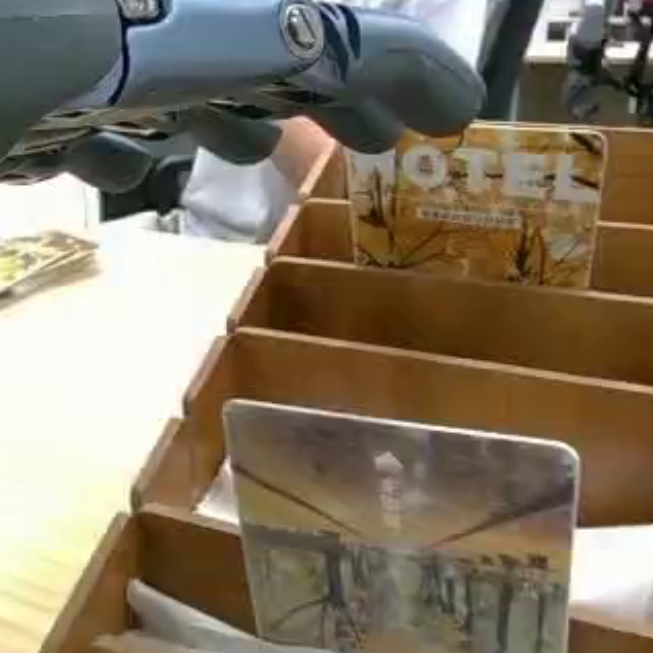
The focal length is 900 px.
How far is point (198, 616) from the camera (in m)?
0.17
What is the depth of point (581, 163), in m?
0.18
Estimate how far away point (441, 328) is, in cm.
20.6
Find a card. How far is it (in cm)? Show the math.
Location: (404, 518)
Opposite edges: (244, 547), (566, 590)
Span in the image = sqrt((566 - 244)**2 + (590 - 547)**2) = 325 px
Actual span ~ 5.2 cm
Depth = focal length * actual span / span in the image = 900 * 5.2 / 325 = 14.4 cm
